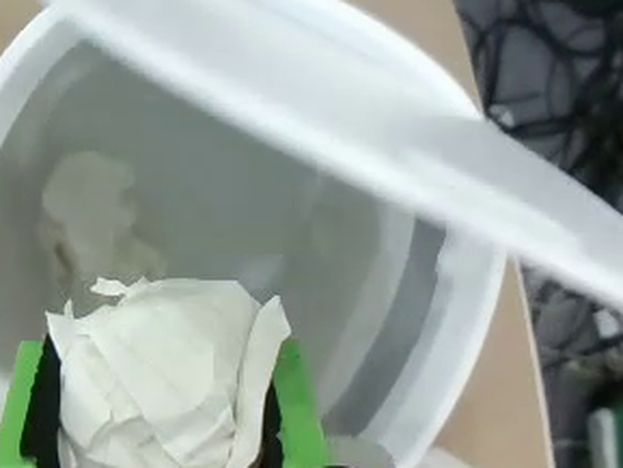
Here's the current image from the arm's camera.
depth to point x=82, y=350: 5 inches
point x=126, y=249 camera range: 11 inches
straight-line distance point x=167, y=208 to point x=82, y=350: 6 inches
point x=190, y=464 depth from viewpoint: 5 inches
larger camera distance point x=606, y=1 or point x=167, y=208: point x=606, y=1
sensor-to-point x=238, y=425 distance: 5 inches
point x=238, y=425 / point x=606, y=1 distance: 52 inches
